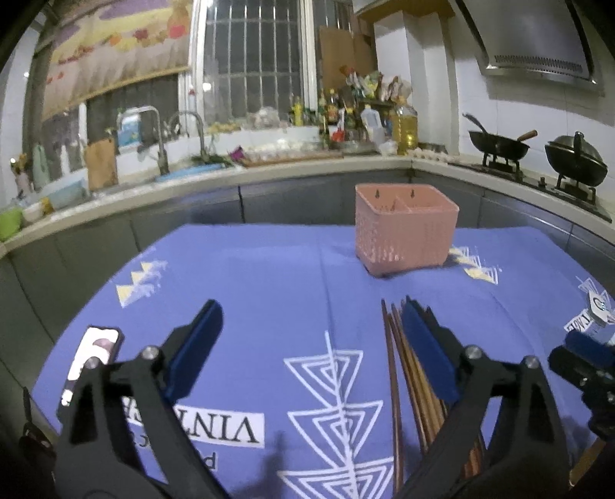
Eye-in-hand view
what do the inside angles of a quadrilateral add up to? 360 degrees
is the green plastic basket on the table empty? the plastic basket on the table is actually pink, not green, and its inside can't be seen well enough to tell.
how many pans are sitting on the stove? there are two pans on the stove.
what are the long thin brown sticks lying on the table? they look like chopsticks.
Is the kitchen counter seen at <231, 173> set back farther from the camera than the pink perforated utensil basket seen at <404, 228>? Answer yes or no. Yes.
